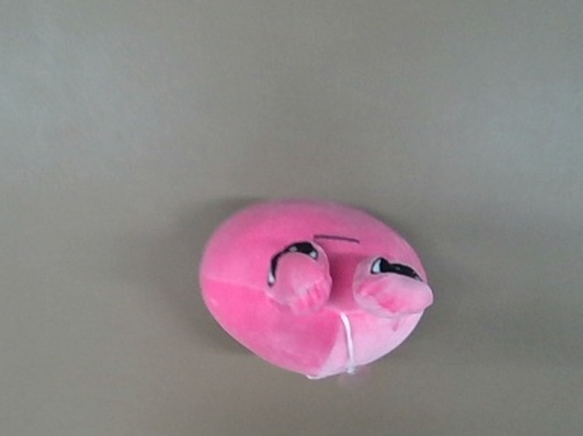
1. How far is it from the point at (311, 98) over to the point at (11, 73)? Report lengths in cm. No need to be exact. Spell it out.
twenty-eight centimetres
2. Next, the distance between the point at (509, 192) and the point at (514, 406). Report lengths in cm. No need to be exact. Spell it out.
twenty-three centimetres
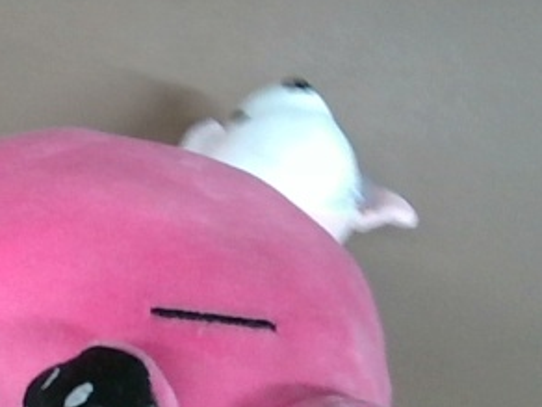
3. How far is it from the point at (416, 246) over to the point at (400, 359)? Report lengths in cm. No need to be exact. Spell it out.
ten centimetres
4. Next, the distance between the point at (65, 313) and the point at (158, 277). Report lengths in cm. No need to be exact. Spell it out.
three centimetres
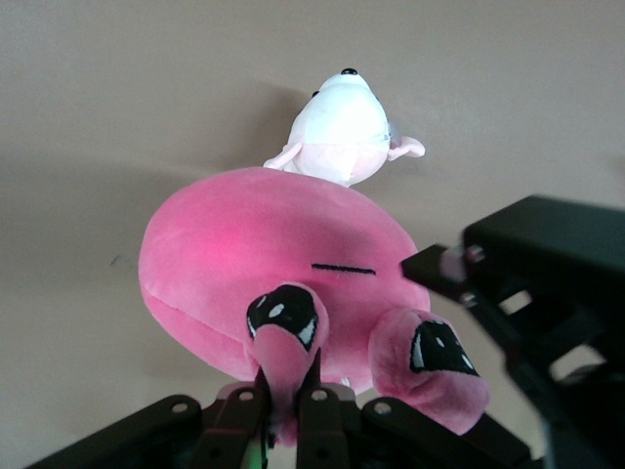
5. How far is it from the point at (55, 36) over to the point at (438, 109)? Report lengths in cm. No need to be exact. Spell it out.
forty-eight centimetres
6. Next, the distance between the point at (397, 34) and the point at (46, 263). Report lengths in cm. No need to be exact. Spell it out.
fifty-five centimetres
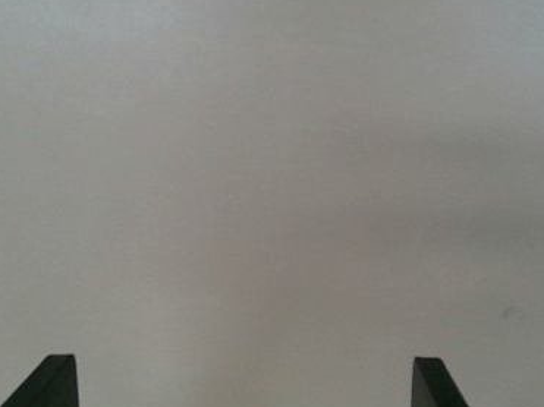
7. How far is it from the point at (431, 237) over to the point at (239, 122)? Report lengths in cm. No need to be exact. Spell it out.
twenty-seven centimetres
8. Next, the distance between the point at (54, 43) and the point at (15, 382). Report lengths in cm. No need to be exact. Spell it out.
forty-three centimetres
